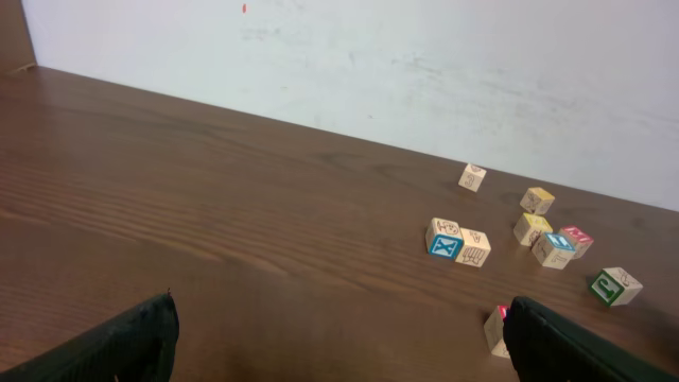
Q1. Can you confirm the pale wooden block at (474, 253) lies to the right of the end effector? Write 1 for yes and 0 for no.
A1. 1

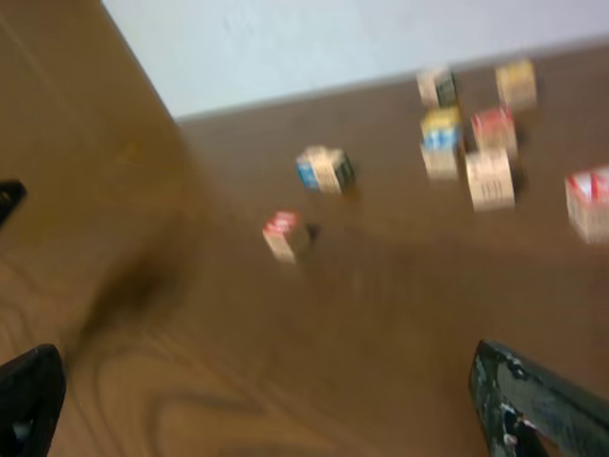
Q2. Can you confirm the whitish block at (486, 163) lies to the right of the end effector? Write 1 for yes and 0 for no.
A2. 1

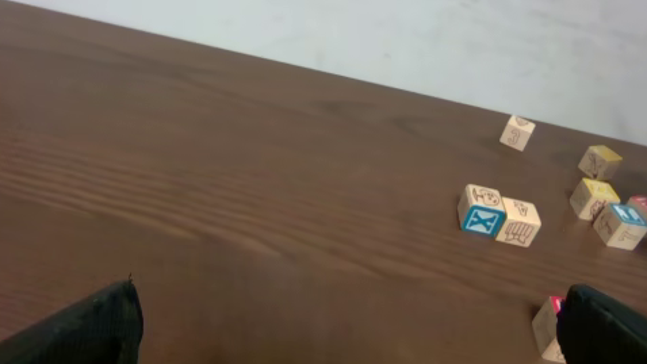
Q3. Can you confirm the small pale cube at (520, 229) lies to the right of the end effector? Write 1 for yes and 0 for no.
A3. 1

